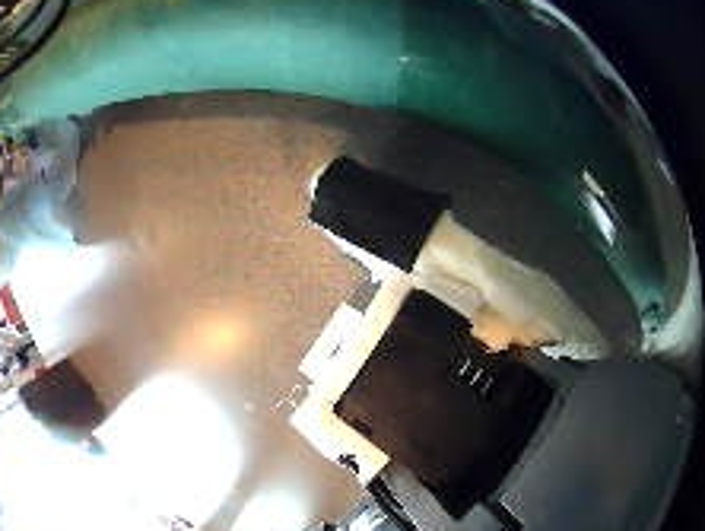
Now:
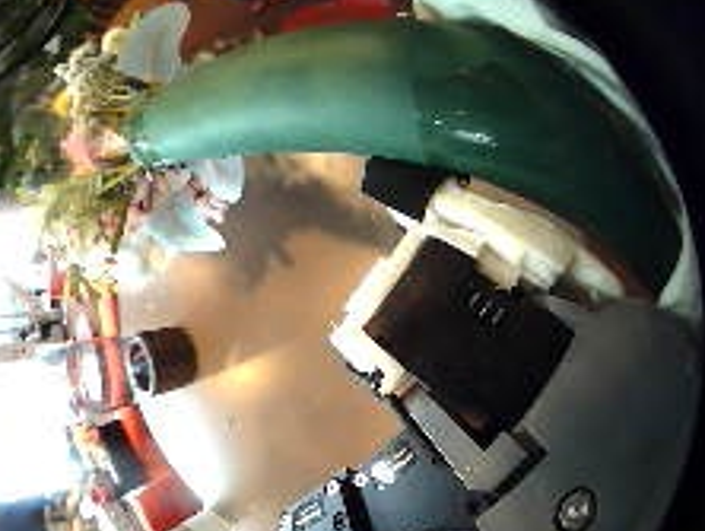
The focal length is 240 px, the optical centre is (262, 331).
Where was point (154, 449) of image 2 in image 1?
hidden
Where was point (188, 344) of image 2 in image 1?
[78, 380]
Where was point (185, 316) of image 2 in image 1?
[63, 344]
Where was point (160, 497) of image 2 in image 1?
hidden
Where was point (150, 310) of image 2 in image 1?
[45, 338]
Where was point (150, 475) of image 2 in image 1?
hidden
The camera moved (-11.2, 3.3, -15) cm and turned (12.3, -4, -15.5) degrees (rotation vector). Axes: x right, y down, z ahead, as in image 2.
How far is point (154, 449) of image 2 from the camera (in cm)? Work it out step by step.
Match in image 1: hidden, so can't triangulate
Estimated depth ≈ 111.6 cm
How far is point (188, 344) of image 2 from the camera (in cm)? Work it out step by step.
Match in image 1: (78, 380)
Lens distortion: too large to triangulate
Estimated depth ≈ 42.1 cm
